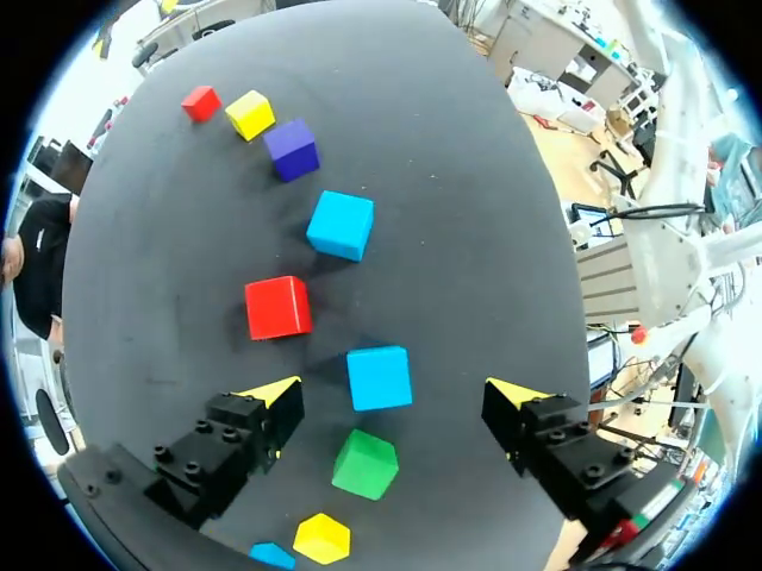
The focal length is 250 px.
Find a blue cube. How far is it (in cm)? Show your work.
Position in the image: (380, 378)
Edges: (348, 381), (410, 375)
Apparent size = sqrt((410 - 348)^2 + (381 - 375)^2) = 62 px
True size ≈ 3.2 cm
Distance from the camera = focal length * true size / apparent size = 250 * 3.2 / 62 = 12.9 cm
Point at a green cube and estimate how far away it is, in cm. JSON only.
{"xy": [364, 464], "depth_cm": 11.3}
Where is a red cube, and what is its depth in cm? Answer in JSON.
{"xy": [278, 307], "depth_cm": 12.1}
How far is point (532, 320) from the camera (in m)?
0.17
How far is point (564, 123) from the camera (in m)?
1.21
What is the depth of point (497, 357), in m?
0.16
